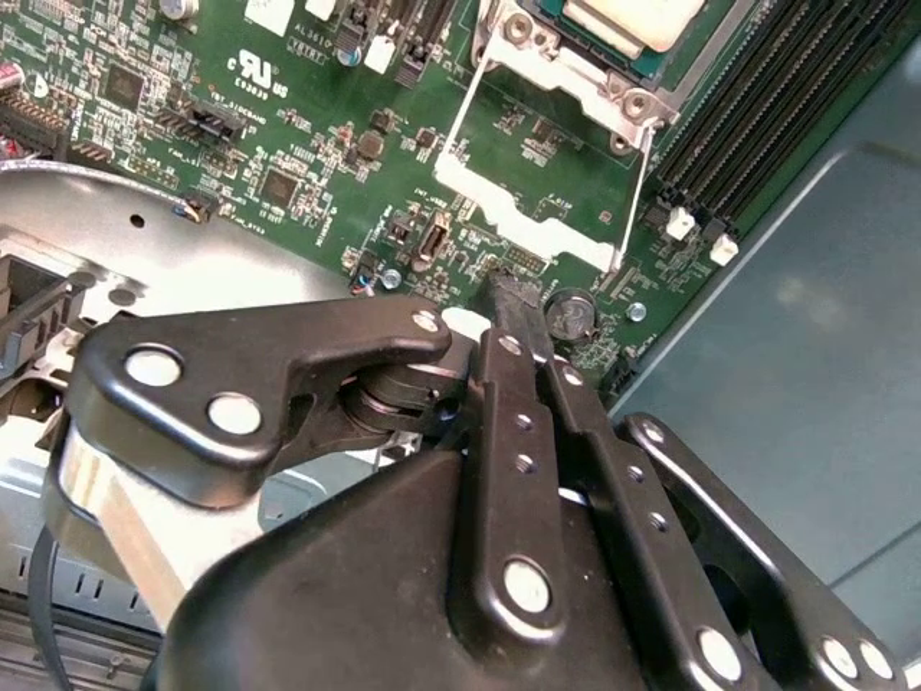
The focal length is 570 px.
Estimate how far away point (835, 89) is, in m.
0.19
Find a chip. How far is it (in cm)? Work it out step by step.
Location: (123, 89)
Opposite edges: (107, 82), (141, 93)
Span in the image = √((141 − 107)² + (93 − 82)²) = 36 px
Physical span ≈ 1.1 cm
Distance from the camera = focal length × physical span ÷ span in the image = 570 × 1.1 ÷ 36 = 17.4 cm
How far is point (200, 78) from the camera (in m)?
0.19
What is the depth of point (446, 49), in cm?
18.4
